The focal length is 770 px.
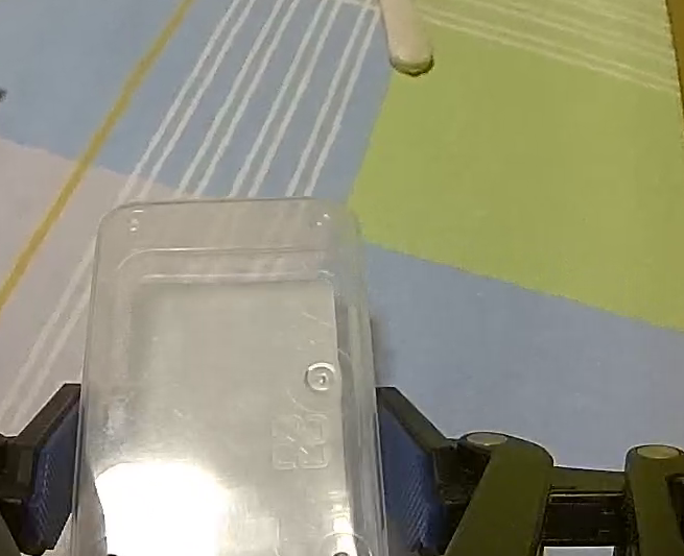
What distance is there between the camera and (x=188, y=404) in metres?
0.124

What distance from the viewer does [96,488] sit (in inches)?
4.50

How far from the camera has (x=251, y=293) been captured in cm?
13.5

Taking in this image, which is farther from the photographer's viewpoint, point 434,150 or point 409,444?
point 434,150

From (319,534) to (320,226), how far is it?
0.183 ft

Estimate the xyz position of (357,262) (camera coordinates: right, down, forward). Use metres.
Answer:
(0.003, -0.003, 0.140)

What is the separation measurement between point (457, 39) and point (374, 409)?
0.171 meters

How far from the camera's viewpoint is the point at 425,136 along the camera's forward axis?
0.234 metres

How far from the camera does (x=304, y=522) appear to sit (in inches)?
4.54

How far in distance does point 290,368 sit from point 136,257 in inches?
1.39

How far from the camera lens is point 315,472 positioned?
11.9 cm

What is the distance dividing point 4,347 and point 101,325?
69mm

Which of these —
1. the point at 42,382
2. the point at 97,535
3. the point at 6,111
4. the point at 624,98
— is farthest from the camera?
the point at 624,98

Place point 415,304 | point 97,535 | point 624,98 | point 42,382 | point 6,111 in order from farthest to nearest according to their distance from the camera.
1. point 624,98
2. point 6,111
3. point 415,304
4. point 42,382
5. point 97,535

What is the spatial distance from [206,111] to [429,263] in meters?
0.082

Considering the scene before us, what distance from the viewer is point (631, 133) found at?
245 millimetres

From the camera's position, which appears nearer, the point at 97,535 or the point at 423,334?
the point at 97,535

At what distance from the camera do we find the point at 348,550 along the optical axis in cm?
11.4

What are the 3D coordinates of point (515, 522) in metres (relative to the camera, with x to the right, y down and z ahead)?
(0.019, 0.026, 0.078)

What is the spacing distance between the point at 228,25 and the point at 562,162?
0.118 metres

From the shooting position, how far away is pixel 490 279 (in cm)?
21.0

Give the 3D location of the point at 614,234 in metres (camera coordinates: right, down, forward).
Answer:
(0.081, -0.012, 0.222)

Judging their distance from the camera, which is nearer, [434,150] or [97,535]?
[97,535]
